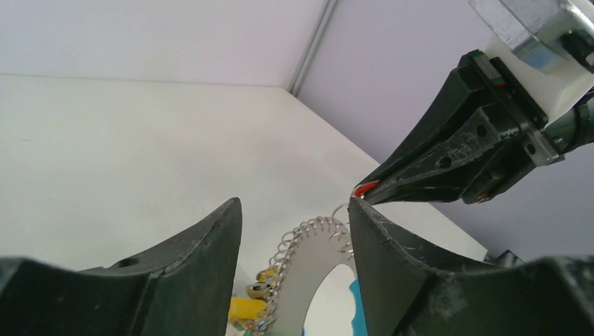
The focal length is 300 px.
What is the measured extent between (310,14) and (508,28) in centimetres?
80.3

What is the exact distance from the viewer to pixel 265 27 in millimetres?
752

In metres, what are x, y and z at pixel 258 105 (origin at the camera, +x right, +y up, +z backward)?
(-0.103, 0.164, -0.761)

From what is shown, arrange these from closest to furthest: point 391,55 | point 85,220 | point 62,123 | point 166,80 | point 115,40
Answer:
point 85,220 → point 62,123 → point 115,40 → point 166,80 → point 391,55

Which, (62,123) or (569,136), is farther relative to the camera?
(62,123)

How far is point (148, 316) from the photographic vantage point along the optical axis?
0.190 feet

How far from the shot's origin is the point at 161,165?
443 mm

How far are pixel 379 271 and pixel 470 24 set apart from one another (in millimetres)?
737

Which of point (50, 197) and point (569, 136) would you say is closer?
point (569, 136)

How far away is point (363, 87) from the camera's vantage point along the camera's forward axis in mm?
829

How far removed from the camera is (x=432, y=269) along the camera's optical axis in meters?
0.066

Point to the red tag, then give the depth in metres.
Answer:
[364,188], 0.234 metres

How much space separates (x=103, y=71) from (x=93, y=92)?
0.223 ft

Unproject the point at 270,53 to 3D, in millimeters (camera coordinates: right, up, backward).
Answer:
(-79, 319, -822)

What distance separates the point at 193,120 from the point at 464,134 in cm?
50.6

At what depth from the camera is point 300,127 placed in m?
0.757

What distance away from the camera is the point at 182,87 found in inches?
26.20

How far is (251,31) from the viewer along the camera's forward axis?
72.9 cm
